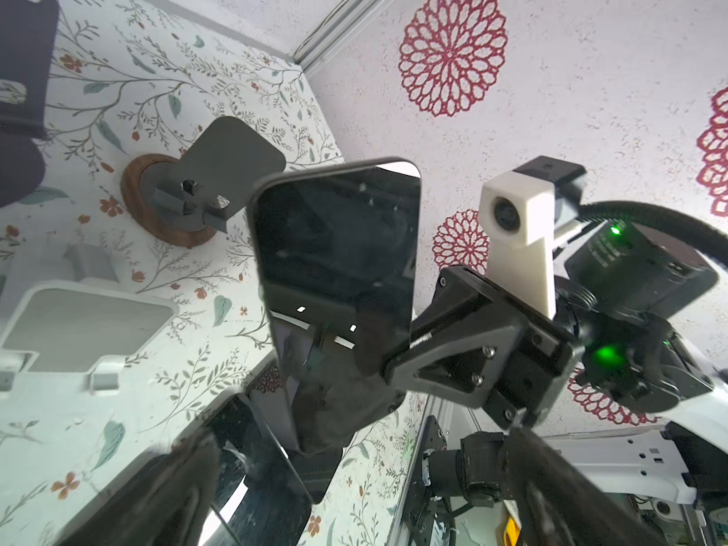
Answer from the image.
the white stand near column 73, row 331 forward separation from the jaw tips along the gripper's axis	7.7cm
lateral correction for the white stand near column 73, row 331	left
